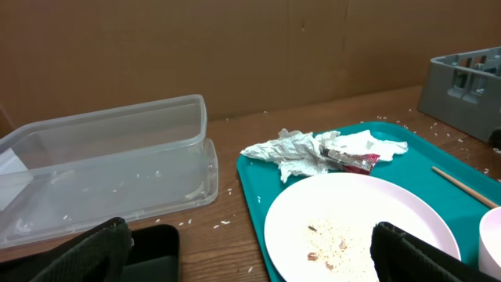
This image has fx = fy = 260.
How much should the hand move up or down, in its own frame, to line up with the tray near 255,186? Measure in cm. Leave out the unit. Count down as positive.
15

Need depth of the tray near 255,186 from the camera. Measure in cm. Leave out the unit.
38

